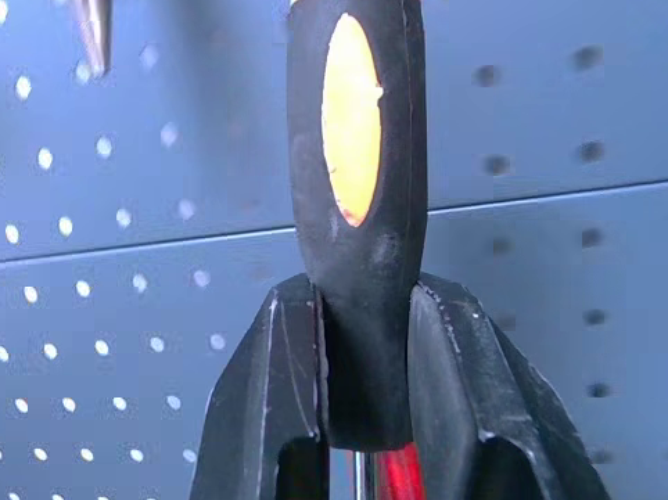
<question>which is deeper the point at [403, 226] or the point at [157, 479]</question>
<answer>point at [157, 479]</answer>
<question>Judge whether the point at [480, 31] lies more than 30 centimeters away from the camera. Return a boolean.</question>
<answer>False</answer>
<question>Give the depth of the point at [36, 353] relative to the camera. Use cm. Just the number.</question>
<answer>21.0</answer>
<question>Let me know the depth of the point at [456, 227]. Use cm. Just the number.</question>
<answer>17.3</answer>
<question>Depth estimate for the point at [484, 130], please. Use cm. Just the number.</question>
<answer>16.2</answer>
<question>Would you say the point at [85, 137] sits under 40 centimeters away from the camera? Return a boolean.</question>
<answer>True</answer>
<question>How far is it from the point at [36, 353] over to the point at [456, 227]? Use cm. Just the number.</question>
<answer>16.7</answer>
